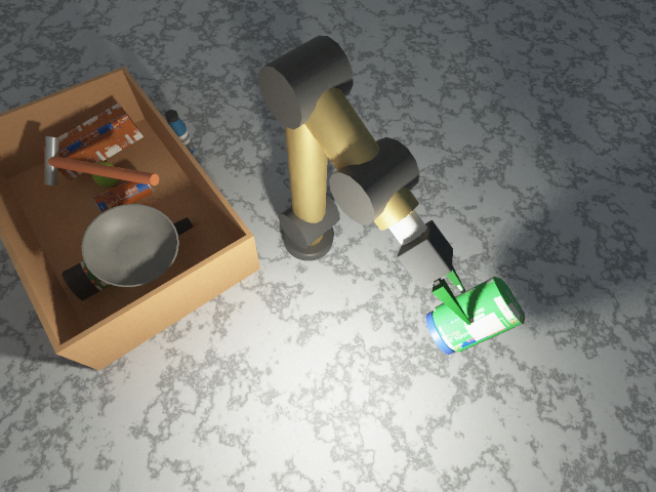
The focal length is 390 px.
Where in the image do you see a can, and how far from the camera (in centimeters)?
(122,195), 96.7 centimeters

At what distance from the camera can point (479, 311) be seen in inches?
23.95

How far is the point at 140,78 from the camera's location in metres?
1.217

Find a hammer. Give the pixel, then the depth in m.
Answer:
(87, 167), 0.867 m

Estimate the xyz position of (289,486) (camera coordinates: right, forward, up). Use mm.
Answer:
(-74, 762, -465)

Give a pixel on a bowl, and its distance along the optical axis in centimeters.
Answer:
[129, 245], 82.1 centimeters

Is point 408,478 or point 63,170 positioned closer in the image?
point 408,478

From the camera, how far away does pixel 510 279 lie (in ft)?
3.278

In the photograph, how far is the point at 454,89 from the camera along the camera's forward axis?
1.299 m

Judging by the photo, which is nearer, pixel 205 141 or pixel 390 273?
pixel 390 273

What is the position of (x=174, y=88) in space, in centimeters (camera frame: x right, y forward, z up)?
(-47.0, 120.9, 48.3)

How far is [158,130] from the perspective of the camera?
104.6cm

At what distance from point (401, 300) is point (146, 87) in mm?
989

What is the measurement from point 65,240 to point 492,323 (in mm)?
965

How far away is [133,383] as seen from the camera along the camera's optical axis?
0.823m

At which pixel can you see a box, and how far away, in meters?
(97, 138), 0.958 meters

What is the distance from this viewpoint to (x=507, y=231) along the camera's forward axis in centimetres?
106.4

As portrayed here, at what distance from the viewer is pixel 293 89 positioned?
53.5 centimetres

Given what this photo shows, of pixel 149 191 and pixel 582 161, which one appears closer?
pixel 149 191

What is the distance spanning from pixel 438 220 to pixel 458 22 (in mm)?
887

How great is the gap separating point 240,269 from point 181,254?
0.175m
